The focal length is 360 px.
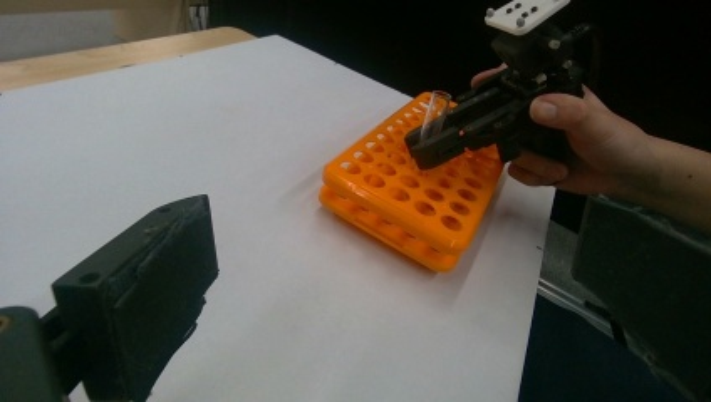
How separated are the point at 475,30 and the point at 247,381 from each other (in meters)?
1.034

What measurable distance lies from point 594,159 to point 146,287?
0.325 metres

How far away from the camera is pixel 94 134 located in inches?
12.61

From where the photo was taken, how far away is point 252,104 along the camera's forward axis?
1.396ft

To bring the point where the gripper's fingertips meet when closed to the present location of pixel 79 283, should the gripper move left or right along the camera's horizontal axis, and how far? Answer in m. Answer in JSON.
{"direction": "left", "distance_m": 0.053}

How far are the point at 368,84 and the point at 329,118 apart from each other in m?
0.140

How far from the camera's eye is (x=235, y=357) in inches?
8.11

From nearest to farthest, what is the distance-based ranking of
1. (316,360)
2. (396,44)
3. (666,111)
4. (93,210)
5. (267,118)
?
(316,360) < (93,210) < (267,118) < (666,111) < (396,44)

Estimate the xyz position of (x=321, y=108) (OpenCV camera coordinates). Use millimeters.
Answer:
(-41, -116, 458)

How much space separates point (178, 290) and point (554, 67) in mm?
287

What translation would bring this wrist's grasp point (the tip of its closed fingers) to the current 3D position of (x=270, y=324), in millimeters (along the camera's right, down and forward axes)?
(-62, 71, 114)

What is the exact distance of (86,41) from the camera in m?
1.724

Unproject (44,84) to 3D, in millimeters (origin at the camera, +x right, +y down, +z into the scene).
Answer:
(-309, -116, 360)

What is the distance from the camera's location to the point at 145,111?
365 mm

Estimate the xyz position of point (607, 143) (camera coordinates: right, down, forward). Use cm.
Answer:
(19.5, -4.4, 27.6)

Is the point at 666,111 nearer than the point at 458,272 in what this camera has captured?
No

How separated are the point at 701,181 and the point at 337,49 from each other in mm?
1140

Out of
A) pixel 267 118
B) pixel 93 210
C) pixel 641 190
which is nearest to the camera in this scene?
pixel 93 210

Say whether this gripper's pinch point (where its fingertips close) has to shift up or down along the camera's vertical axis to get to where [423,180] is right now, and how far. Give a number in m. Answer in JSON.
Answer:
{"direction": "up", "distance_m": 0.023}

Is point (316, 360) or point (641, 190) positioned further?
point (641, 190)

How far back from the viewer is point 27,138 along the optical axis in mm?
297

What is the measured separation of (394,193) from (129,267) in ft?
0.774

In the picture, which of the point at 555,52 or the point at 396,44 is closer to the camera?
the point at 555,52

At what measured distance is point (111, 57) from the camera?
18.38 inches

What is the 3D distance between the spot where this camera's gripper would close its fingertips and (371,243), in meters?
0.190

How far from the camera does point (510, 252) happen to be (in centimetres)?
33.3

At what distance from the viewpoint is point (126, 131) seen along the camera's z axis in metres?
0.335
